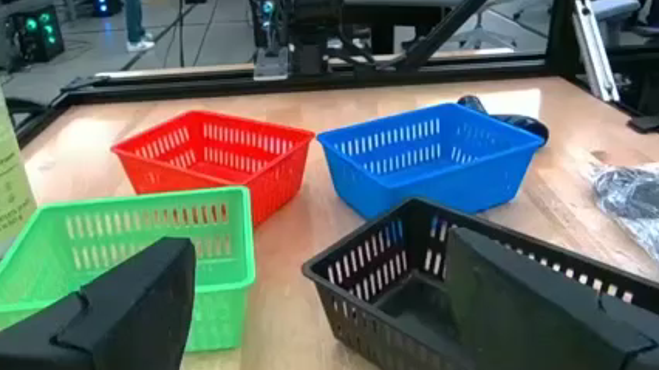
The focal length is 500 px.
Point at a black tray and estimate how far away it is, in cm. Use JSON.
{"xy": [378, 274], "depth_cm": 33.6}
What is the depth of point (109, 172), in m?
0.565
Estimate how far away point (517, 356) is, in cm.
7.8
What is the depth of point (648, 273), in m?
0.336
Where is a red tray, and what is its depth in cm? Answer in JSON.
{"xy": [209, 150], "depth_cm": 54.5}
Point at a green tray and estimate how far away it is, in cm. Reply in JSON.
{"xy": [82, 236], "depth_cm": 37.7}
